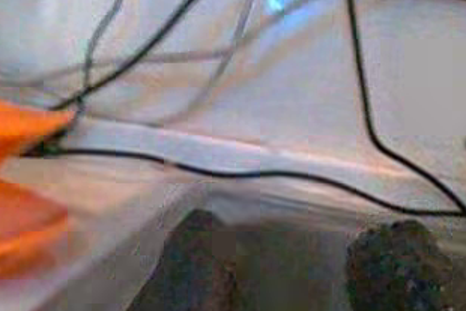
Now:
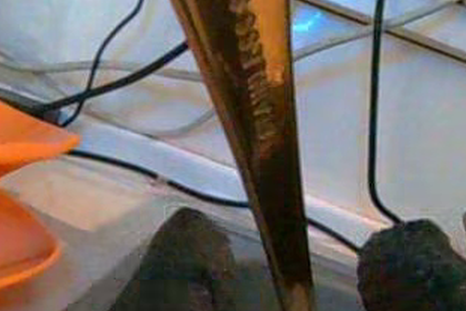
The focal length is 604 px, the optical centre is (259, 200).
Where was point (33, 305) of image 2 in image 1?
[49, 270]
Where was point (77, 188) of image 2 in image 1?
[87, 180]
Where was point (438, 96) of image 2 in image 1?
[421, 34]
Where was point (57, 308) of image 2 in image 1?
[72, 270]
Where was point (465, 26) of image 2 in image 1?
out of view
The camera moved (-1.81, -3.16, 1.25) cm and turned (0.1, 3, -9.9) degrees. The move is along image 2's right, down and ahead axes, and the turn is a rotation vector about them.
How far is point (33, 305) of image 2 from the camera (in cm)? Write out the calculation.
In image 1: (49, 270)
Lens distortion: small
Without the rotation = (49, 270) rotated by (-0.1, -3, 9.9) degrees = (4, 232)
Disparity in y = 232 - 305 = -73 px
Pixels from centre = 232 - 200 = 32 px
Depth = (focal length × move down - pixels from centre × move ahead) / disparity = (604 × (-3.16) - 32 × 1.25) / (-73) = (-1908.64 - 40) / (-73) = -1948.64 / (-73) = 26.7 cm
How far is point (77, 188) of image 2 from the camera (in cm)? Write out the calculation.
In image 1: (87, 180)
Lens distortion: small
Without the rotation = (87, 180) rotated by (-0.1, -3, 9.9) degrees = (58, 148)
Disparity in y = 148 - 188 = -40 px
Pixels from centre = 148 - 200 = -52 px
Depth = (focal length × move down - pixels from centre × move ahead) / disparity = (604 × (-3.16) - (-52) × 1.25) / (-40) = (-1908.64 - (-65)) / (-40) = -1843.64 / (-40) = 46.1 cm
